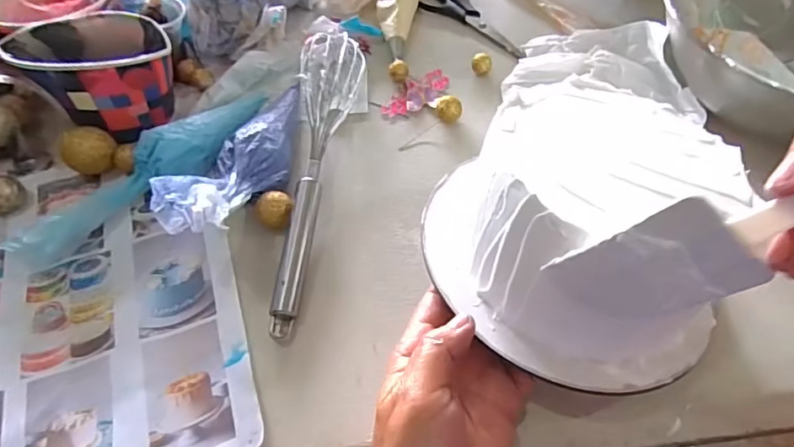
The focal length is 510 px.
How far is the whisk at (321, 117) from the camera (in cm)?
39.7
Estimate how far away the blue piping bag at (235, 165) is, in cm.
38.0
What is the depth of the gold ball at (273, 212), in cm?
37.8
